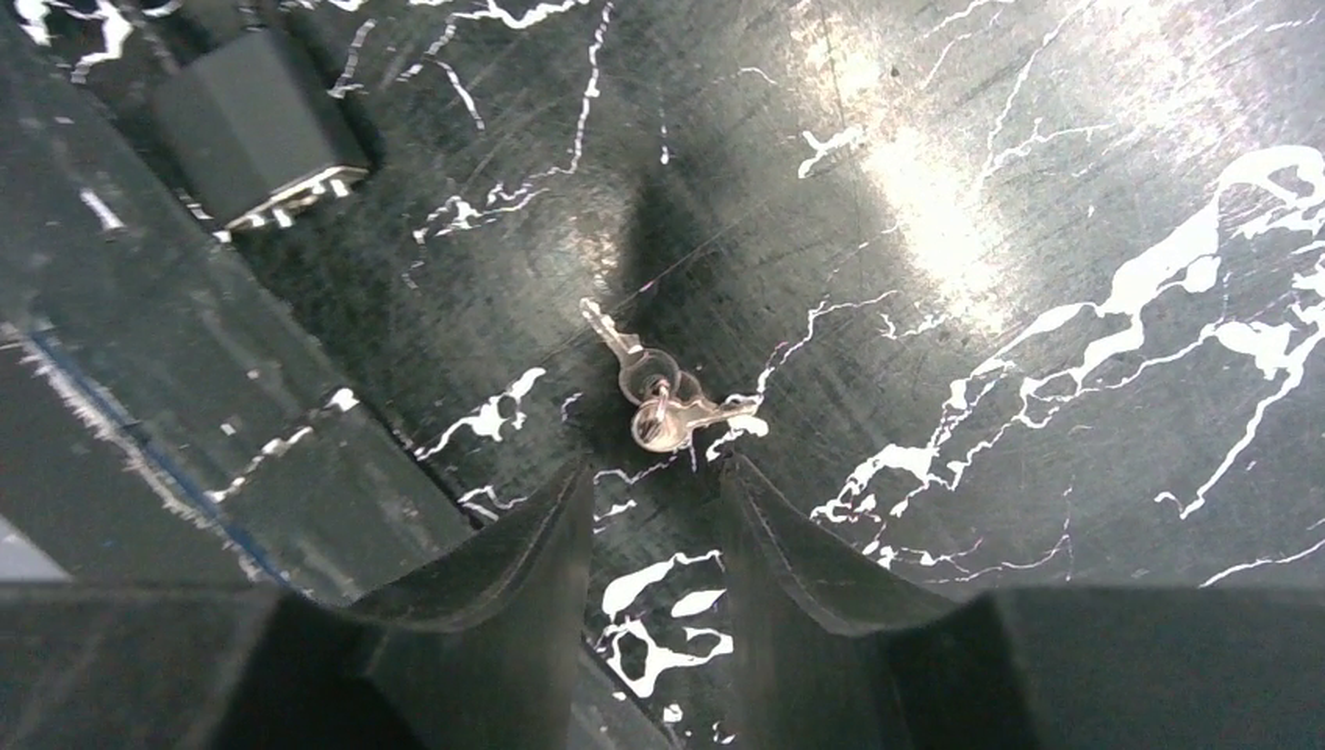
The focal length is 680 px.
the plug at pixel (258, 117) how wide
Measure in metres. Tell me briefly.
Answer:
About 0.034 m.
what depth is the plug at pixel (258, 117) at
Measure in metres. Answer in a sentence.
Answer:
It's about 0.142 m away.
